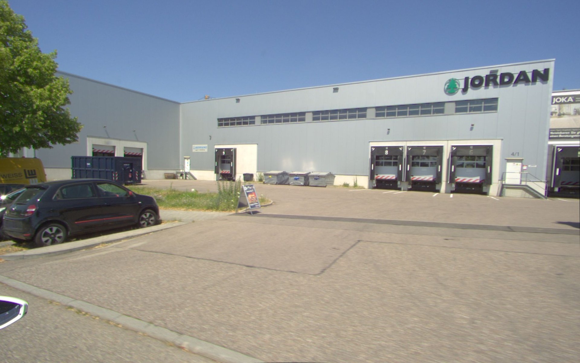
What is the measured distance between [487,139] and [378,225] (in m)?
25.4

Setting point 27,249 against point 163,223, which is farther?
point 163,223

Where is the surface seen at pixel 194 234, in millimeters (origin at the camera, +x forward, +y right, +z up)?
(7588, -2456, -1166)

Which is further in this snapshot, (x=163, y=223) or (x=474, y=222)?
(x=163, y=223)

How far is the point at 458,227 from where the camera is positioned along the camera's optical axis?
24.5ft

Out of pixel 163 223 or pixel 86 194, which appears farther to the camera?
pixel 163 223

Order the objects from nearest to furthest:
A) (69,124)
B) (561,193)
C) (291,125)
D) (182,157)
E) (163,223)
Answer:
1. (163,223)
2. (69,124)
3. (561,193)
4. (291,125)
5. (182,157)

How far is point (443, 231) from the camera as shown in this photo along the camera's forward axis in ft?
22.8

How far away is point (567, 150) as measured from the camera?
25.5 m

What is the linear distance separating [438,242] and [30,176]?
17.6m

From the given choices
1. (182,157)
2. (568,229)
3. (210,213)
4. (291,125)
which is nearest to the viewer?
(568,229)

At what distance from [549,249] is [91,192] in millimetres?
10284

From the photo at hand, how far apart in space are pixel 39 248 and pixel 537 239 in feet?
34.1

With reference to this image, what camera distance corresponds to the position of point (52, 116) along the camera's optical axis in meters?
12.2

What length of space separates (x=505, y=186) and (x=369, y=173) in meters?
12.2

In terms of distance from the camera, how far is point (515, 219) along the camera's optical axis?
854cm

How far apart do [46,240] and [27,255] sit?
0.94 meters

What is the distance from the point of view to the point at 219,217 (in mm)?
10100

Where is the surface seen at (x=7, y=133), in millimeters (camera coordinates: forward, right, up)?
(10594, -10108, 1844)

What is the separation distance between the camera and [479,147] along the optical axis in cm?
2699

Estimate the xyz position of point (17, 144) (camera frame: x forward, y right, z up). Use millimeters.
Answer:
(10840, -9965, 1496)

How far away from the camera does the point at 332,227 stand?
25.9ft

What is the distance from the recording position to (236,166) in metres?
40.9
